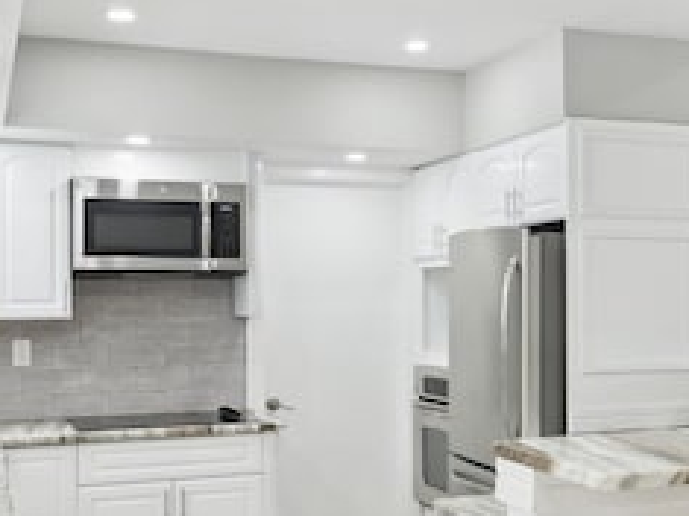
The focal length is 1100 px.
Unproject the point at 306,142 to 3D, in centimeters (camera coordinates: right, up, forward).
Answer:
(-16, 51, 501)

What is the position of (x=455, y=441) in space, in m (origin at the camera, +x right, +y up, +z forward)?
(0.51, -0.84, 4.96)

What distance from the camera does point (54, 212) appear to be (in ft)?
16.2

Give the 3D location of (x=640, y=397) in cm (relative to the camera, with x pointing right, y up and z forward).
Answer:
(118, -55, 427)

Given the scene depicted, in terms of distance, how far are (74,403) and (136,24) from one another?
175 cm

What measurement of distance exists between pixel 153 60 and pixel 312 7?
3.18ft

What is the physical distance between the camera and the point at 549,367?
4.23 meters

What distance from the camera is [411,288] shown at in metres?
5.74

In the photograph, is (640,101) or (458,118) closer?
(640,101)

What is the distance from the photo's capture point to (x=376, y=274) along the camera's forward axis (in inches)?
228

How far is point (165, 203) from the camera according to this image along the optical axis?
501 cm

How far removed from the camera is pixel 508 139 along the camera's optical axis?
4668 mm

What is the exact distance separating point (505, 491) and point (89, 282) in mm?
3351

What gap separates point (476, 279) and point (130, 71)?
1704 mm

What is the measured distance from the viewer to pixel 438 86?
5.17 metres

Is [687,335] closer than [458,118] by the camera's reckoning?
Yes

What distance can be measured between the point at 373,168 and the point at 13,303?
6.14 ft

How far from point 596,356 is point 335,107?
1684 mm

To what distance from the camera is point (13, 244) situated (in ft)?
16.0

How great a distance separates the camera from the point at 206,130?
4.93 meters
